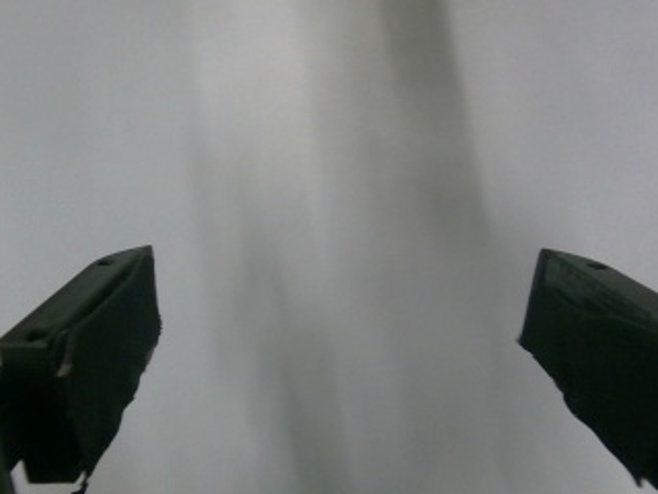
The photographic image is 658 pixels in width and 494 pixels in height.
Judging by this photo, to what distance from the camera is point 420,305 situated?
0.181 m

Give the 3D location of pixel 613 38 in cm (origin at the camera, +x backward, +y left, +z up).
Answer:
(-20.2, -12.3, 9.1)

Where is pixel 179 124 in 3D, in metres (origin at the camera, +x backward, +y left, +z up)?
(-0.173, 0.059, 0.049)

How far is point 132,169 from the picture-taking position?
0.169 m

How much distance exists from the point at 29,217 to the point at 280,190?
9.7cm

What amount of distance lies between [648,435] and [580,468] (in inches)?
5.50

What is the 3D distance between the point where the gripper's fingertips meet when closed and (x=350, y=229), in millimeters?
68

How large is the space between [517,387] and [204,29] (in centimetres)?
19.1

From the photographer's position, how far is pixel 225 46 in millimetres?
178

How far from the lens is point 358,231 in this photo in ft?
0.589

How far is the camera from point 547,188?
0.192 m

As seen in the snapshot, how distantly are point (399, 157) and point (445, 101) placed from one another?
3.1 cm

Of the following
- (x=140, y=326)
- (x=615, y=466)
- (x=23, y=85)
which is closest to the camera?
(x=140, y=326)

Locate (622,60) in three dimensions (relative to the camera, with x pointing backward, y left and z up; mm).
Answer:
(-202, -126, 81)

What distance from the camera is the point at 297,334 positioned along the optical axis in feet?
0.567

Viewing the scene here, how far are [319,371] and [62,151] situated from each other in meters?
0.131

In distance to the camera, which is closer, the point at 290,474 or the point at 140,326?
the point at 140,326

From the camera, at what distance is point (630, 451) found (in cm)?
7.3

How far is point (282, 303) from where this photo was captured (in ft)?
0.568

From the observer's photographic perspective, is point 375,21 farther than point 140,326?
Yes

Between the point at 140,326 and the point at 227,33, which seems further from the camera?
the point at 227,33

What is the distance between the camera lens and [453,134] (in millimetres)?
188

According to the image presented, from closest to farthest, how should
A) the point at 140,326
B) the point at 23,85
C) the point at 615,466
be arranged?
the point at 140,326 → the point at 23,85 → the point at 615,466

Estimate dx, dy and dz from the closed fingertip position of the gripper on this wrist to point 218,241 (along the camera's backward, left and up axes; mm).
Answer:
(-59, 43, 8)

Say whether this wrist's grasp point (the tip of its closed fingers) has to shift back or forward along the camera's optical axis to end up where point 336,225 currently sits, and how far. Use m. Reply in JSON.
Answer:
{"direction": "forward", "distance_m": 0.066}

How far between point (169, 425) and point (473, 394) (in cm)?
11.8

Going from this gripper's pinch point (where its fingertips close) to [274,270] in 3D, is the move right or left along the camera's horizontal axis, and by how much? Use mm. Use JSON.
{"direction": "left", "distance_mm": 22}
